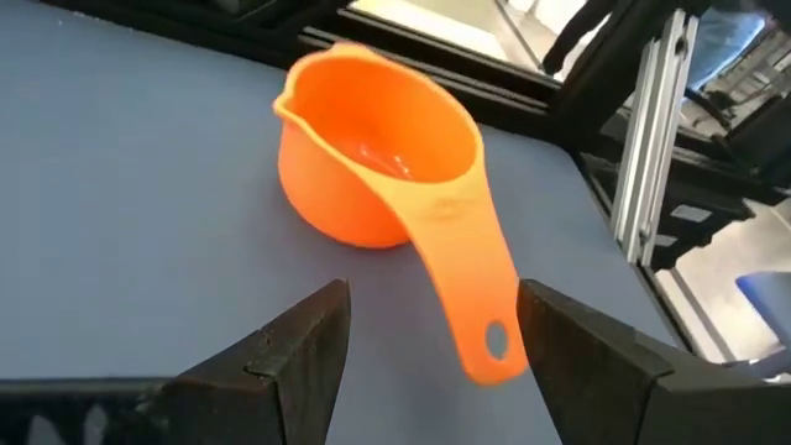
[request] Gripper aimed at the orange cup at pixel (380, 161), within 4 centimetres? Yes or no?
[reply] Yes.
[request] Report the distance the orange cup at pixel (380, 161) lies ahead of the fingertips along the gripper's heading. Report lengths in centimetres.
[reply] ~10.3 centimetres.
